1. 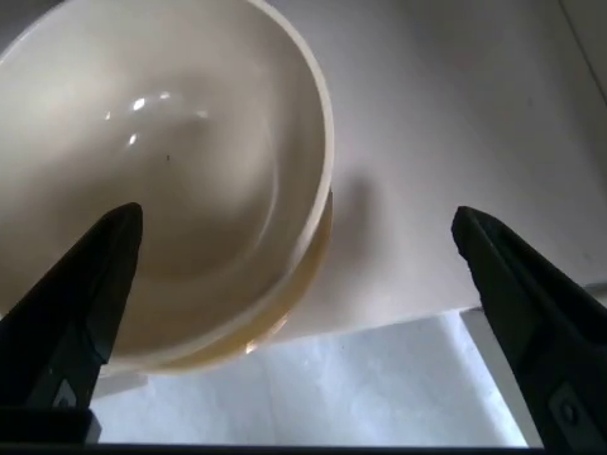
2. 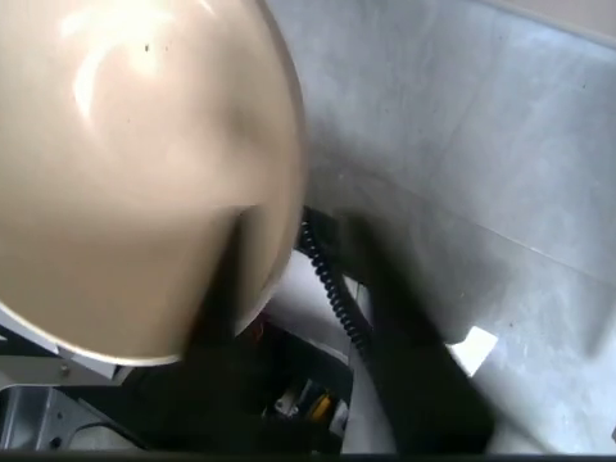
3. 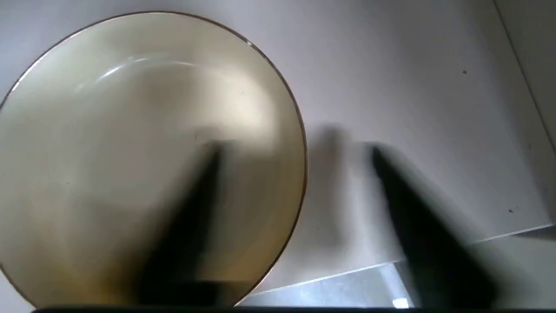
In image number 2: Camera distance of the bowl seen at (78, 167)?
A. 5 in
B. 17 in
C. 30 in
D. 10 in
A

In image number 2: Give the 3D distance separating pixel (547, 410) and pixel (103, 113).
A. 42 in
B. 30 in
B

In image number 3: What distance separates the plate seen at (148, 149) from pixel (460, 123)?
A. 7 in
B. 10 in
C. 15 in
A

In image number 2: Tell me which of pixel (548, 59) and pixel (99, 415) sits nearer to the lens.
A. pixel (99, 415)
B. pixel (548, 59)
A

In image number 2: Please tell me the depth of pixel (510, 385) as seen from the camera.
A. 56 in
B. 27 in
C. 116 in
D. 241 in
B

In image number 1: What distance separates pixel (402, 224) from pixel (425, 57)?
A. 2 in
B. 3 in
B

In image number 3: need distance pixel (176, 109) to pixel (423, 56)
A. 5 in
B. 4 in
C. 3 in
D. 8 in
A

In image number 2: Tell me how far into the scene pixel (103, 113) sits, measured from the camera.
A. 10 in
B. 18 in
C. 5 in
C

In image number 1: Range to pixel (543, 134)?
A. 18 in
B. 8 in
B

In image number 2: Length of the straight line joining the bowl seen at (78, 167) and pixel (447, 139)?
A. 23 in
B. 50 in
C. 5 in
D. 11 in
A

